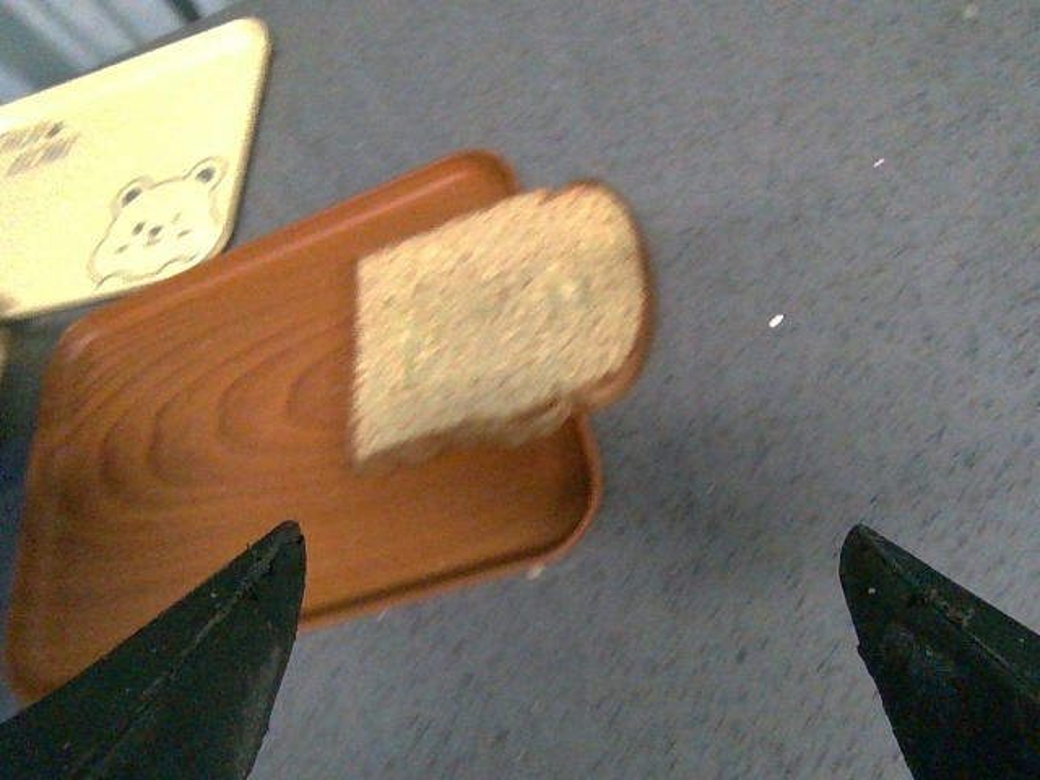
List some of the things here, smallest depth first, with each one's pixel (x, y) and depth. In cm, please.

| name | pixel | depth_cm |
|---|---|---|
| bread slice | [524, 312] | 27.3 |
| brown plastic tray | [195, 413] | 34.8 |
| yellow bear cutting board | [124, 176] | 46.2 |

